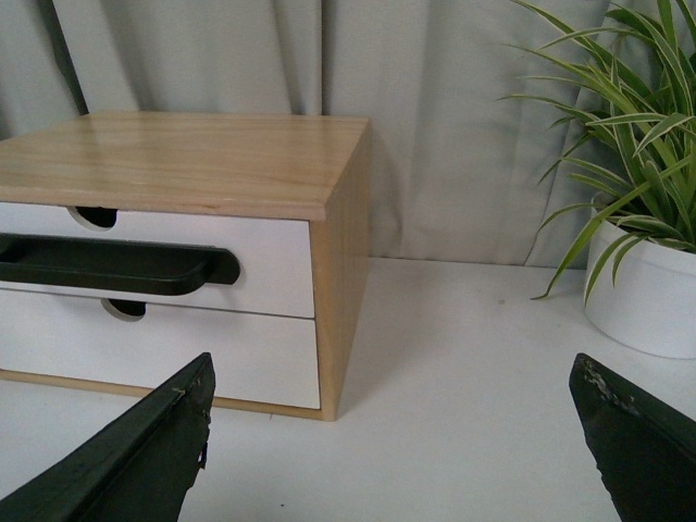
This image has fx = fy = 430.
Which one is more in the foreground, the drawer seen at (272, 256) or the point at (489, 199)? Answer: the drawer seen at (272, 256)
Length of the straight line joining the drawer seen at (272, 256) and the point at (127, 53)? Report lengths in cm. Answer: approximately 38.9 centimeters
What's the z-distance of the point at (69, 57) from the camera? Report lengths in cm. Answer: approximately 52.2 centimeters
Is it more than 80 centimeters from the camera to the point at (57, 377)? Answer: no
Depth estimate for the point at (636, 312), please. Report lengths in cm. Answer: approximately 44.3 centimeters
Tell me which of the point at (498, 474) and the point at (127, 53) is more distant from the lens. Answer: the point at (127, 53)
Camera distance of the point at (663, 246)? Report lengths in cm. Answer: approximately 39.4 centimeters
